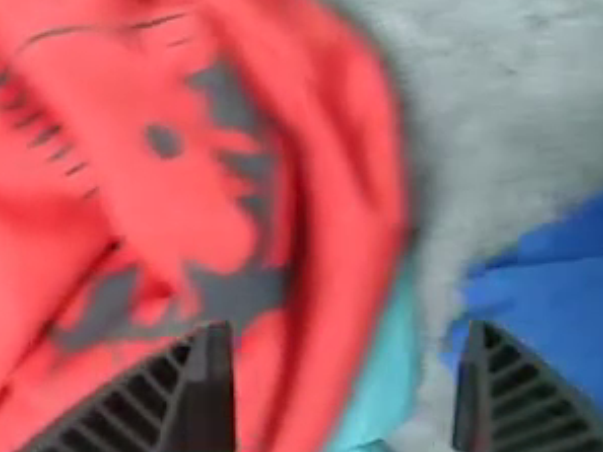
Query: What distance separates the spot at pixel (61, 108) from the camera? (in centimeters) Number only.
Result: 21.5
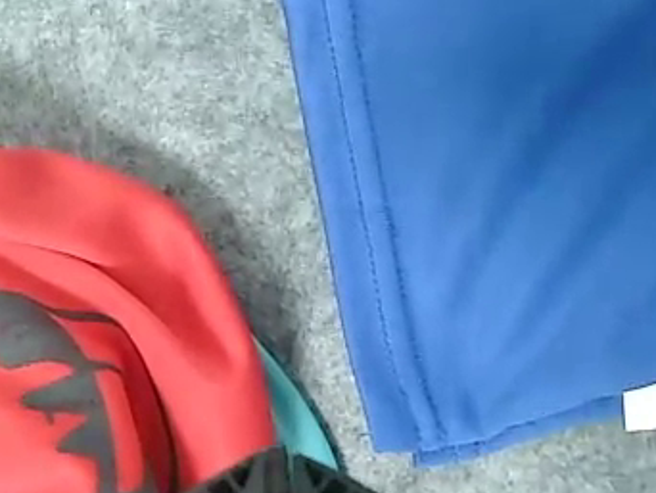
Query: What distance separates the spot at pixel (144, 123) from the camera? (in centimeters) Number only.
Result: 25.3
